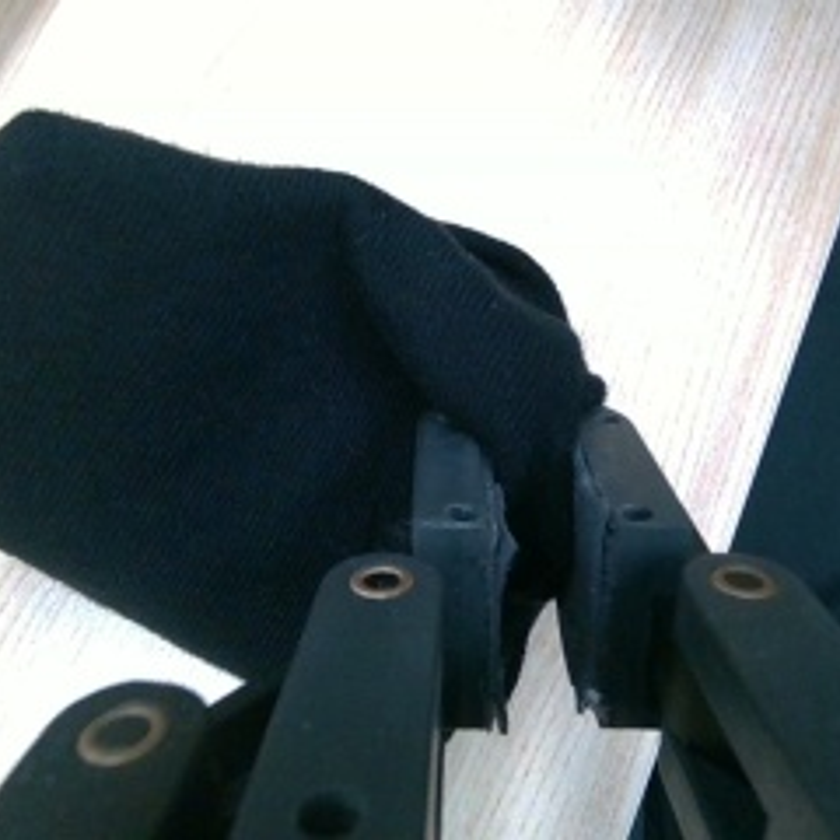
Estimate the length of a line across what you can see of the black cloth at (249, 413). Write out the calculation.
Actual size ≈ 5.8 cm
Edges: (153, 631), (354, 180)
Apparent size = √((354 − 153)² + (631 − 180)²) = 494 px
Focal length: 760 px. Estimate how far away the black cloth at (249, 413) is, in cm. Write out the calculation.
Depth = focal length × actual size / apparent size = 760 × 5.8 / 494 = 8.9 cm
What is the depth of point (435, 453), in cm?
8.6
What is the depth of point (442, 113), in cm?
15.2
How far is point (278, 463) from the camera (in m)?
0.089
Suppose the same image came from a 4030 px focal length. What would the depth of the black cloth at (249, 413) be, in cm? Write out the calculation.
Depth = focal length × actual size / apparent size = 4030 × 5.8 / 494 = 47.3 cm
